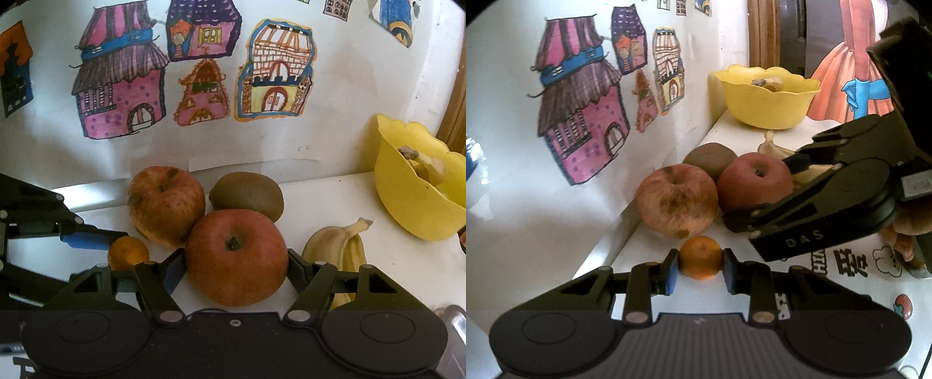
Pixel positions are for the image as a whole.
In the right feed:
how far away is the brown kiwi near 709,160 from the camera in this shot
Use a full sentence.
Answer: Looking through the camera, the brown kiwi near 709,160 is about 20.8 centimeters away.
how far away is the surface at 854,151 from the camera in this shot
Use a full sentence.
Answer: Looking through the camera, the surface at 854,151 is about 10.8 centimeters away.
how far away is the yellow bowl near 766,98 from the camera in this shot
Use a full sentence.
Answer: Looking through the camera, the yellow bowl near 766,98 is about 31.5 centimeters away.
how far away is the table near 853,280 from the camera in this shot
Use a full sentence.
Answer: Looking through the camera, the table near 853,280 is about 14.2 centimeters away.
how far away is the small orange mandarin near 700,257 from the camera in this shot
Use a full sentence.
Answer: Looking through the camera, the small orange mandarin near 700,257 is about 14.1 centimeters away.
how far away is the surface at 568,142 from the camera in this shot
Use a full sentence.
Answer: Looking through the camera, the surface at 568,142 is about 11.0 centimeters away.
